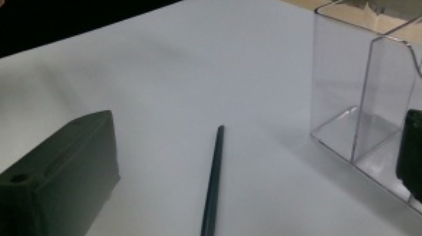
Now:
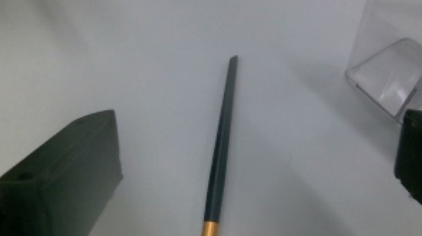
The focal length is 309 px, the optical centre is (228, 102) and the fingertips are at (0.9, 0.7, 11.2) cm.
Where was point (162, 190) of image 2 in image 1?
[162, 229]
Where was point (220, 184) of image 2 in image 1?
[212, 218]
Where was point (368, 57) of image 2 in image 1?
[327, 120]
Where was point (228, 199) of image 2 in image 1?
[219, 234]
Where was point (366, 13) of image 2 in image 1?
[313, 88]
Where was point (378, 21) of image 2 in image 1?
[327, 94]
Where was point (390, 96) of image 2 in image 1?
[346, 147]
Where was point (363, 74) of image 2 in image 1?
[324, 132]
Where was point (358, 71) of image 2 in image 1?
[320, 131]
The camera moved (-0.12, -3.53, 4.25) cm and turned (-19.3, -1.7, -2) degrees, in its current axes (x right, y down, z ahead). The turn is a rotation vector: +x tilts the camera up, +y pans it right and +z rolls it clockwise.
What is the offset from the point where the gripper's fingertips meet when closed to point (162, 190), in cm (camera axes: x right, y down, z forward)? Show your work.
In image 1: (162, 229)
Lens distortion: small
With the camera's turn undone = (162, 229) rotated by (19.3, 1.7, 2) degrees = (174, 116)
Disparity in y = 116 − 190 = -74 px
Pixels from centre = 116 − 102 = 14 px
Depth = (focal length × move down − pixels from centre × move ahead) / disparity = (309 × (-3.53) − 14 × 4.25) / (-74) = (-1090.77 − 59.5) / (-74) = -1150.27 / (-74) = 15.5 cm
Right of the camera = (x − centre x) × depth / focal length = (162 − 228) × 15.5 / 309 = -3.3 cm
Down from the camera = (y − centre y) × depth / focal length = (190 − 102) × 15.5 / 309 = 4.4 cm
Offset = (right, down, depth) − fingertips = (-3.3, 4.4, 15.5) − (0.9, 0.7, 11.2) = (-4.2, 3.7, 4.3) cm
Would closing now pinch that exact spot? no
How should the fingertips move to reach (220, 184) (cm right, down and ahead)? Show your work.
In image 1: (212, 218)
Lens distortion: small
With the camera's turn undone = (212, 218) rotated by (19.3, 1.7, 2) degrees = (220, 108)
Disparity in y = 108 − 184 = -76 px
Pixels from centre = 108 − 102 = 6 px
Depth = (focal length × move down − pixels from centre × move ahead) / disparity = (309 × (-3.53) − 6 × 4.25) / (-76) = (-1090.77 − 25.5) / (-76) = -1116.27 / (-76) = 14.7 cm
Right of the camera = (x − centre x) × depth / focal length = (220 − 228) × 14.7 / 309 = -0.4 cm
Down from the camera = (y − centre y) × depth / focal length = (184 − 102) × 14.7 / 309 = 3.9 cm
Offset = (right, down, depth) − fingertips = (-0.4, 3.9, 14.7) − (0.9, 0.7, 11.2) = (-1.3, 3.2, 3.5) cm
Would closing now pinch that exact spot? no
